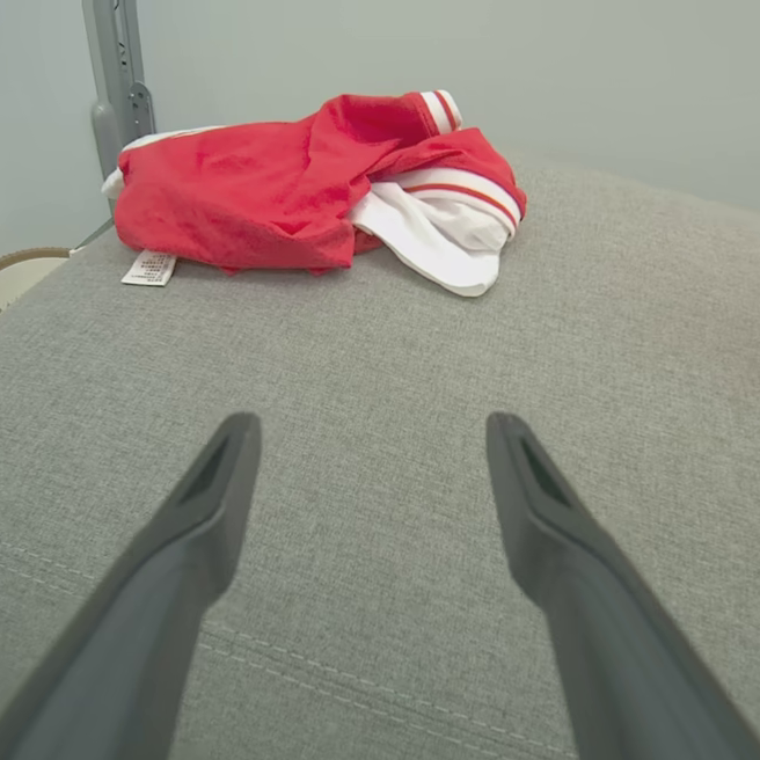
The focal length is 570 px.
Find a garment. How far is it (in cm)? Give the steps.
Location: (276, 195)
Edges: (121, 155), (525, 201)
Size in the image = √((525 − 121)² + (201 − 155)²) = 407 px
Actual size ≈ 23.8 cm
Depth = focal length × actual size ÷ size in the image = 570 × 23.8 ÷ 407 = 33.3 cm
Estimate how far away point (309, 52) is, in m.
0.778
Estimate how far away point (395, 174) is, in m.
0.344
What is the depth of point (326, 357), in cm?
27.4
